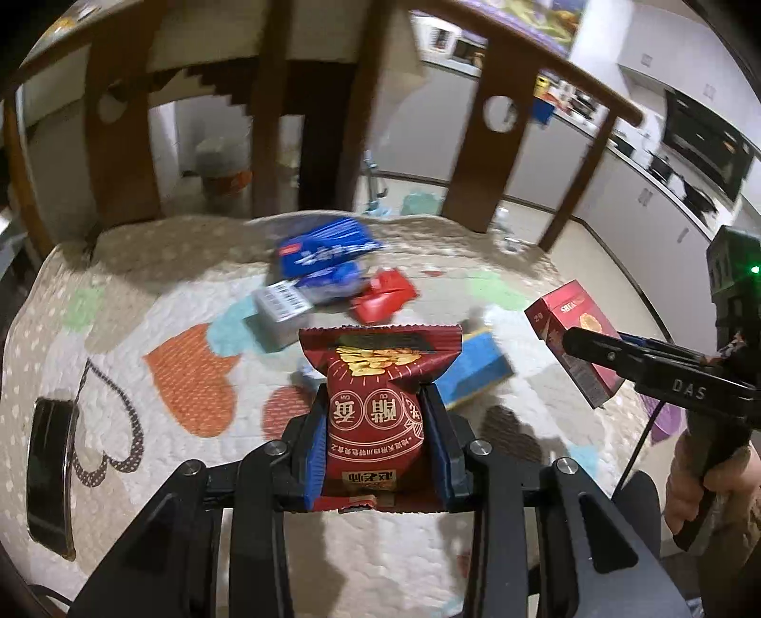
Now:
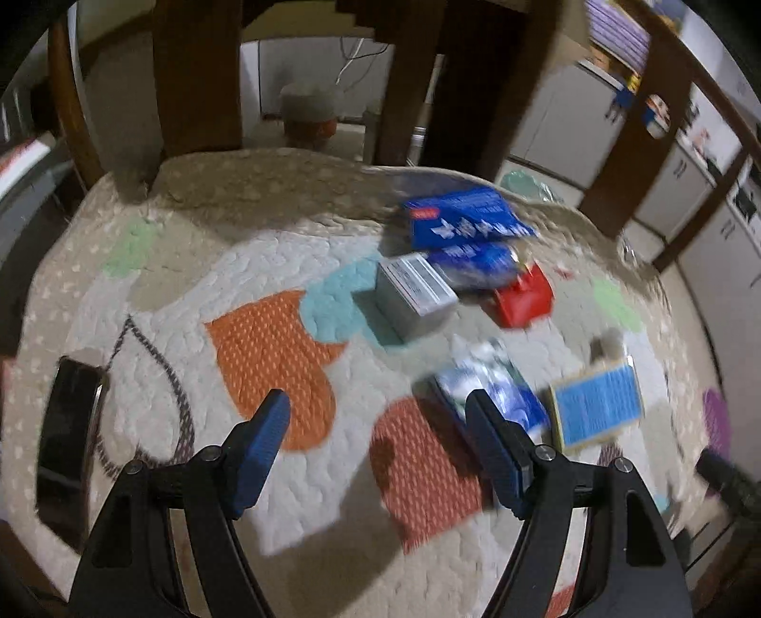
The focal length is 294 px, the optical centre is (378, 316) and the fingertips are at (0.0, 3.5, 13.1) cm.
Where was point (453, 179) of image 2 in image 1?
[315, 217]
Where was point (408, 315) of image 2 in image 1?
[275, 328]
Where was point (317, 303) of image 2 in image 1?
[219, 330]
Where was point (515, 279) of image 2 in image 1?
[366, 285]
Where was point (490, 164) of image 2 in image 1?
[345, 196]
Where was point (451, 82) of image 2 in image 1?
[310, 131]
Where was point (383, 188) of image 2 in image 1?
[261, 236]
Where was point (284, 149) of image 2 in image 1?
[187, 216]
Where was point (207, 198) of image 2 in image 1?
[136, 263]
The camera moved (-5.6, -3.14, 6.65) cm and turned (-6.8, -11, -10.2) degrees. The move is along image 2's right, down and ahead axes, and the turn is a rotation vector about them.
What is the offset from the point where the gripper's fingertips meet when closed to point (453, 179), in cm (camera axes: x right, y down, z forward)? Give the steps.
Match in image 1: (315, 217)
Lens distortion: too large to triangulate
Depth: about 23.8 cm
Right of the camera: about 6.8 cm
Down from the camera: about -12.4 cm
Offset = (right, down, depth) - fingertips = (6.8, -12.4, 23.8) - (0.0, 3.5, 13.1) = (6.8, -15.9, 10.7) cm
Between the fingers? no
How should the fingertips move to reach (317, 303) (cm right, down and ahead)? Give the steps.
Match in image 1: (219, 330)
Lens distortion: too large to triangulate
Depth: about 21.3 cm
Right of the camera = (x - centre x) * depth / focal length = (317 - 378) * 21.3 / 294 = -4.4 cm
Down from the camera = (y - centre y) * depth / focal length = (303 - 316) * 21.3 / 294 = -0.9 cm
Offset = (right, down, depth) - fingertips = (-4.4, -0.9, 21.3) - (0.0, 3.5, 13.1) = (-4.4, -4.4, 8.2) cm
Between the fingers? no
